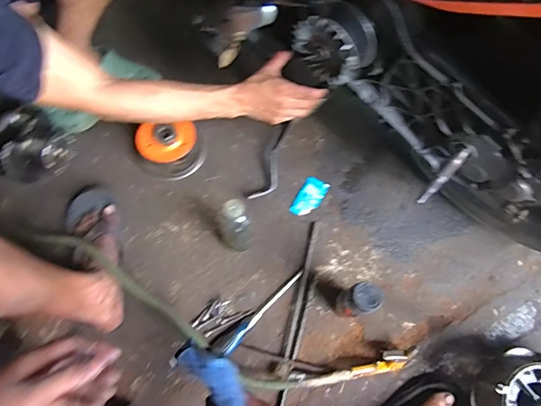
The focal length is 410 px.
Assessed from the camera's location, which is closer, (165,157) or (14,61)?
(14,61)

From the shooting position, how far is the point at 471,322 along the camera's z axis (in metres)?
0.798

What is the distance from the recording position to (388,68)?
2.102 ft

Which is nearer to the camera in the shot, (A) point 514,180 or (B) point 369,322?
(A) point 514,180

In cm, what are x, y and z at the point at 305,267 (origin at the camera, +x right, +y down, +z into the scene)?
(7.0, 13.0, 82.2)

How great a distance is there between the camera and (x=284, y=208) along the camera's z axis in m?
0.867

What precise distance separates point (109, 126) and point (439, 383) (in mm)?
840

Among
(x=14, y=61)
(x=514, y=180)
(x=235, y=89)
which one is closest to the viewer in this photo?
(x=14, y=61)

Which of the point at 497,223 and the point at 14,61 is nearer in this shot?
the point at 14,61

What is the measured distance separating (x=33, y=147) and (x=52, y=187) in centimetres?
10.8

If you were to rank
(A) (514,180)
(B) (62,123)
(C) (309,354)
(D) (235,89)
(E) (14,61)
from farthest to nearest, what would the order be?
(B) (62,123) → (C) (309,354) → (D) (235,89) → (A) (514,180) → (E) (14,61)

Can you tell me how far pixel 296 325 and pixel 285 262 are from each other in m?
0.126

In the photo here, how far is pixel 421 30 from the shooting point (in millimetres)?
520

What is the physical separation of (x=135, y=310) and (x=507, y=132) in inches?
27.42

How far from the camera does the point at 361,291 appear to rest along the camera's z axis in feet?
2.108

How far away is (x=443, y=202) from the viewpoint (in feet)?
2.893

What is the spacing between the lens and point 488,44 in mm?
488

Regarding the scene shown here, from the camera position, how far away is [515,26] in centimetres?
46.1

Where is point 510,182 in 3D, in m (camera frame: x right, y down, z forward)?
(0.349, -0.029, 0.590)

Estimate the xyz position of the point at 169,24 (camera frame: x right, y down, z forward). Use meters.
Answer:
(-0.230, -0.406, 0.920)

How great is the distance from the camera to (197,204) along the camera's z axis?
869 mm

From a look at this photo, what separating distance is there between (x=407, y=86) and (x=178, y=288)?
55.7 cm

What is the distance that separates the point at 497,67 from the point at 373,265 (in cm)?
45.6
